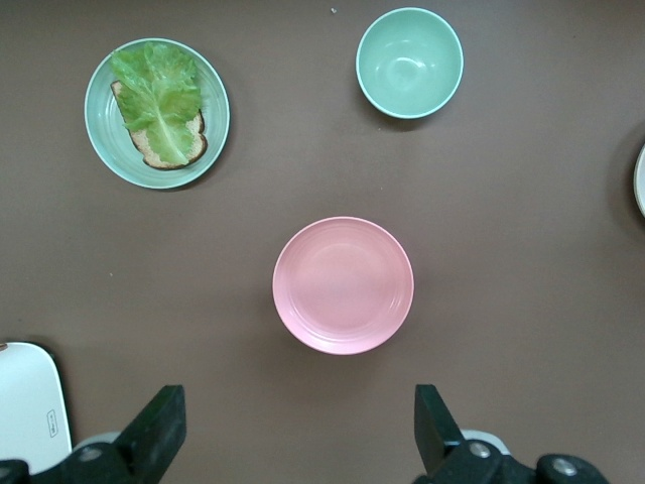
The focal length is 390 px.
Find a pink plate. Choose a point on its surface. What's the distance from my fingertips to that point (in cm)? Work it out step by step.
Where the fingertips would meet: pixel (301, 394), depth ≈ 16.4 cm
Pink plate: pixel (344, 281), depth ≈ 56.8 cm
Forward = object depth − fingertip depth = 56.8 − 16.4 = 40.4 cm
Right of the fingertips ≈ 3.7 cm
Down from the fingertips ≈ -1.1 cm
Total distance = √(forward² + right² + down²) = √(40.4² + 3.7² + (-1.1)²) = 40.6 cm
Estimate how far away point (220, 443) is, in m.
0.600
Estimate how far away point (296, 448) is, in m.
0.599
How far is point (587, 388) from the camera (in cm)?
57.8
